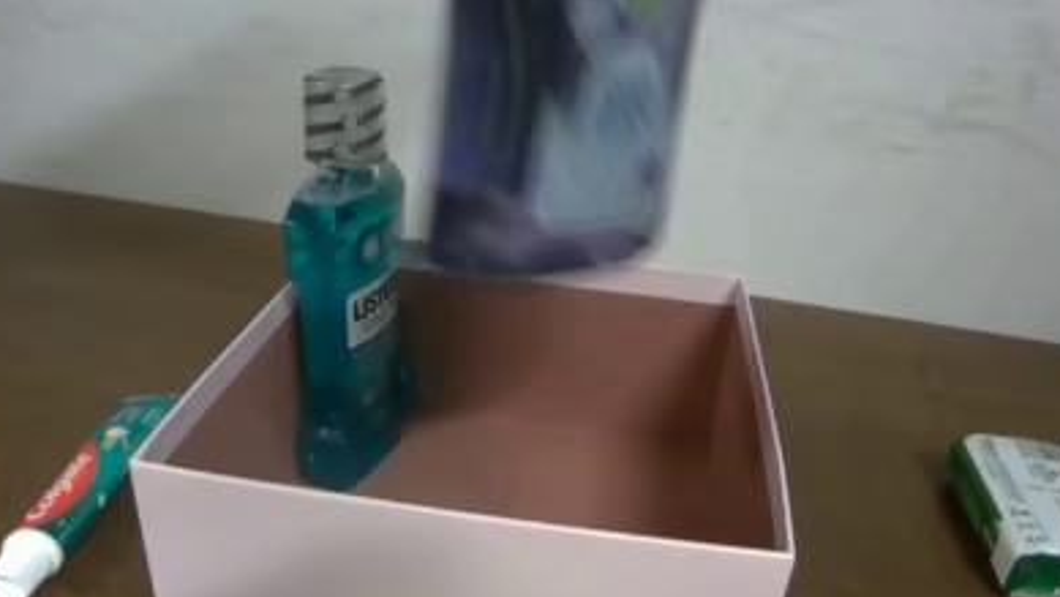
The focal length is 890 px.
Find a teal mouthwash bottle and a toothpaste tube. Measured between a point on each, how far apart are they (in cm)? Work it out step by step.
Teal mouthwash bottle: at (347, 208), depth ≈ 33.3 cm
Toothpaste tube: at (55, 527), depth ≈ 33.8 cm
Difference across the image ≈ 16.6 cm
Depth difference = 33.8 - 33.3 = 0.5 cm
Straight-line distance = √(difference across the image² + depth difference²) = √(16.6² + 0.5²) = 16.6 cm
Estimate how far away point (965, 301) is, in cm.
58.8
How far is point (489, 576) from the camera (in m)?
0.252
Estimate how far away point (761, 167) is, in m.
0.579
